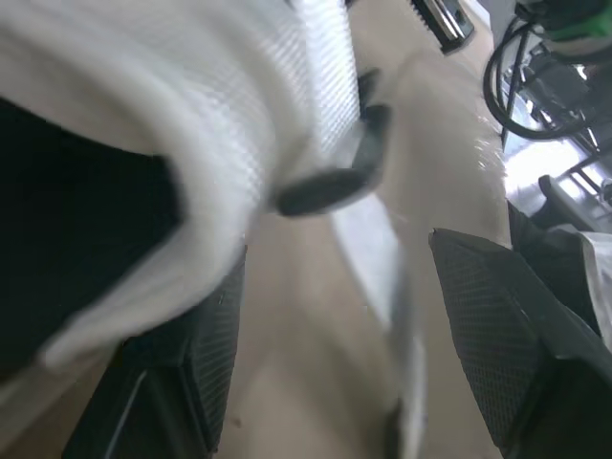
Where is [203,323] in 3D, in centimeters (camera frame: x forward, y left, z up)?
(6.2, 1.7, -1.6)

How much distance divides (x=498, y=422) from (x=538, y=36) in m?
0.257

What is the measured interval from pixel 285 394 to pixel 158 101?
77 millimetres

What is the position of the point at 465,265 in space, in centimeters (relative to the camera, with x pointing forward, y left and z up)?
(7.9, -3.3, -0.8)

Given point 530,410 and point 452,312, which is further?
point 452,312

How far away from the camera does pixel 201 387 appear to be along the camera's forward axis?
0.061 metres

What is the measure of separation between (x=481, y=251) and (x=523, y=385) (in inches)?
1.05

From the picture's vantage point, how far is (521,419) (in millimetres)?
61

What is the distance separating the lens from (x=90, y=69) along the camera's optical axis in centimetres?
6.8

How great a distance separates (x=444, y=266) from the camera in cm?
9.0

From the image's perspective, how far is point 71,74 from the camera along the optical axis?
0.068 metres

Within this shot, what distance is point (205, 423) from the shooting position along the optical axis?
2.51 inches

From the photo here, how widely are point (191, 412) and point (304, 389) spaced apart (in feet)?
0.160

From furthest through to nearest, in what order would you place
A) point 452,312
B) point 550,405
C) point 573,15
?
point 573,15, point 452,312, point 550,405

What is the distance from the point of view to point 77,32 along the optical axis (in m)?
0.068

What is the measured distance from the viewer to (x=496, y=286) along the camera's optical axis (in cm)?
6.7

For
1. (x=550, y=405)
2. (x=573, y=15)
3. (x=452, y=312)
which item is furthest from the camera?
(x=573, y=15)

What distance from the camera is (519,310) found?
0.061 meters

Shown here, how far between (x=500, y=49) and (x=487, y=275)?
251 millimetres

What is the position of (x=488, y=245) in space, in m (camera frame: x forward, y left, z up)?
(0.080, -0.038, -0.004)

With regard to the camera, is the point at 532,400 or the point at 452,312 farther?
the point at 452,312
